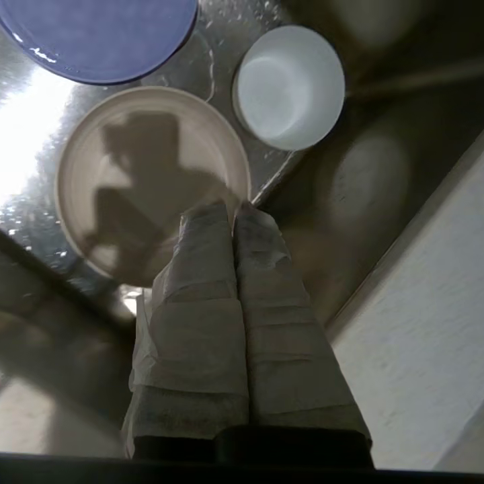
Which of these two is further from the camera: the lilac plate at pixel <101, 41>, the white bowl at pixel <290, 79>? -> I think the white bowl.
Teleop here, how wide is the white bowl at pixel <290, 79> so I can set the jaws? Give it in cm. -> 12 centimeters or so.
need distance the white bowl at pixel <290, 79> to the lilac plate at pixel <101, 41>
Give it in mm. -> About 204 millimeters, straight-line.
